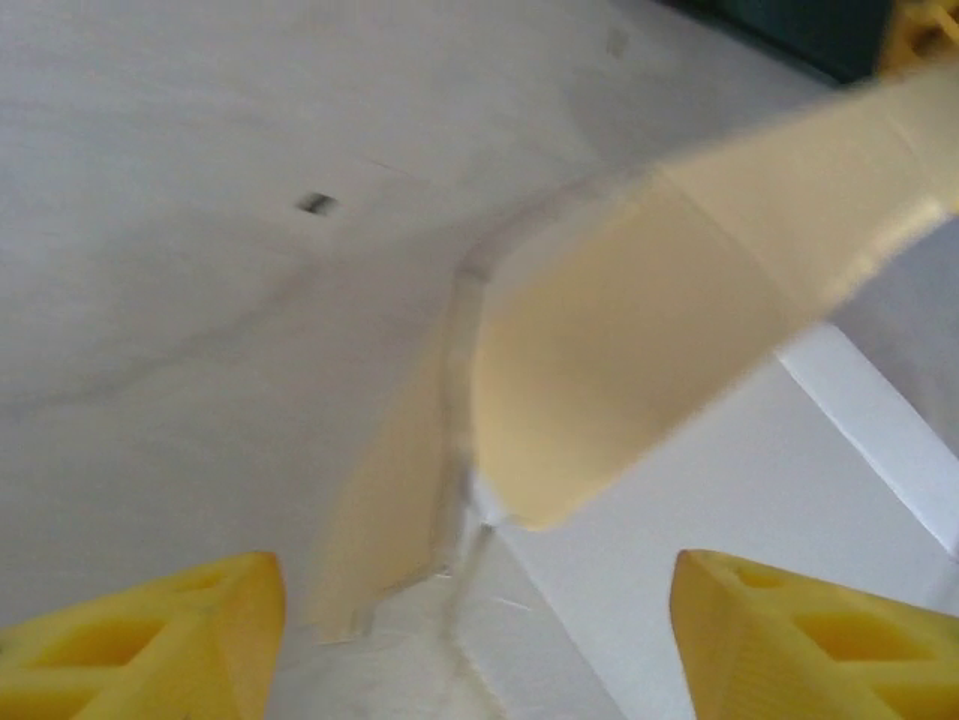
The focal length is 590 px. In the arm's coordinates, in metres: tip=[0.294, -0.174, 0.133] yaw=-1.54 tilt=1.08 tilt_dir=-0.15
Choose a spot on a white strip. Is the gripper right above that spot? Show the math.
White strip: at (854, 393)
Spot straight below the gripper: (359, 668)
Offset right in the picture ≈ 0.255 m
Offset up in the picture ≈ 0.138 m
Picture right, in the arm's axes = (cos(yaw), sin(yaw)) = (cos(-1.54), sin(-1.54)) = (0.031, -1.000)
Picture up, in the arm's axes = (-sin(yaw), cos(yaw)) = (1.000, 0.031)
Move = offset right * picture right + offset up * picture up = 0.255 * (0.031, -1.000) + 0.138 * (1.000, 0.031) = (0.146, -0.251) m
Goal = tip + move = (0.294, -0.174) + (0.146, -0.251) = (0.440, -0.425) m
Distance to move = sqrt(0.146^2 + (-0.251)^2) = 0.290 m
Lined up (within 0.02 m)? 0.290 >= 0.02, so no
